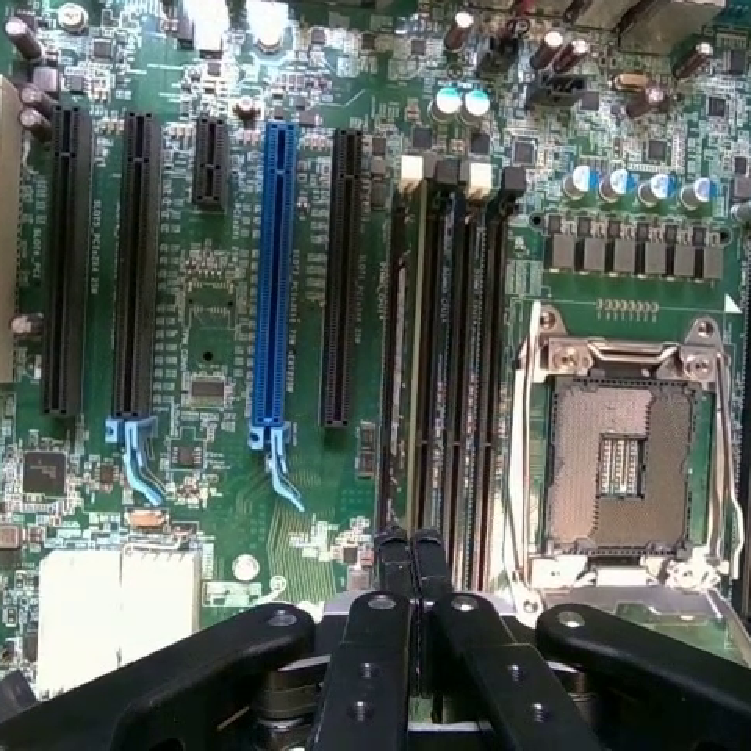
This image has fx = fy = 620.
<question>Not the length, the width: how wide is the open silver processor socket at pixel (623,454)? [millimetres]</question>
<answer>Best guess: 75 millimetres.</answer>
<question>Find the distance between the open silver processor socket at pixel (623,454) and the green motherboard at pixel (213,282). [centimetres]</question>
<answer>Somewhere around 14.4 centimetres.</answer>
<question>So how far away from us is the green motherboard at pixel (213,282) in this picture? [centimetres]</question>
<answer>I'd say 19.0 centimetres.</answer>
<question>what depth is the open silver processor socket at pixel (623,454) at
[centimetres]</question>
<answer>The depth is 20.4 centimetres.</answer>
